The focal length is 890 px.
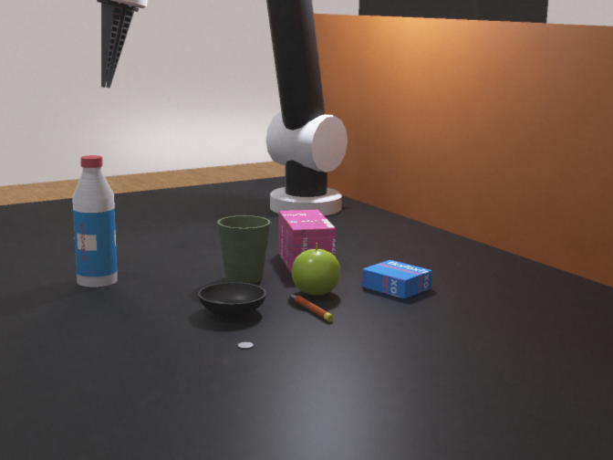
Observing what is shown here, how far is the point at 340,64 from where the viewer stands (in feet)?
6.34

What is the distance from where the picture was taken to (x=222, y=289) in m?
1.22

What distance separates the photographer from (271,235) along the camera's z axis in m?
1.57

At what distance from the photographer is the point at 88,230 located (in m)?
1.26

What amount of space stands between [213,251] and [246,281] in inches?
7.24

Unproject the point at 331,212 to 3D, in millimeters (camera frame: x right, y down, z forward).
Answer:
(49, -34, 1719)

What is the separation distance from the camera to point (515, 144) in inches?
59.57

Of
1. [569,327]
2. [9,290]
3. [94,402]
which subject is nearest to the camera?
[94,402]

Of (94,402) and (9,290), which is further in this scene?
(9,290)

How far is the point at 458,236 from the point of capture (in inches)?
62.39

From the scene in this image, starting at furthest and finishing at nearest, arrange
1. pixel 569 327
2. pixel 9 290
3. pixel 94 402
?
pixel 9 290, pixel 569 327, pixel 94 402

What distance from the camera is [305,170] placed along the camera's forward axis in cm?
170.8

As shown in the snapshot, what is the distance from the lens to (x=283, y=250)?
4.654 feet

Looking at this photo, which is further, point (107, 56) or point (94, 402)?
point (107, 56)

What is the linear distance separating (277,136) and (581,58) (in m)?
0.60

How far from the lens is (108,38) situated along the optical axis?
1.32 m

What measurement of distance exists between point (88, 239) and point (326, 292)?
0.34 m

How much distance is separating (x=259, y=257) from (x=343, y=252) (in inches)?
8.62

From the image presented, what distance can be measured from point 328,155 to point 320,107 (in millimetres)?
93

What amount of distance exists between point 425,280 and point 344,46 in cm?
79.2

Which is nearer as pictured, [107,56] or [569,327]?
[569,327]

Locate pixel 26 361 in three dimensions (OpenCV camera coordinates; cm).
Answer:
(-31.9, 15.1, 101.9)

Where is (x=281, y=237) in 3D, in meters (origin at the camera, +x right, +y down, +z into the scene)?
(-0.040, 0.012, 1.431)
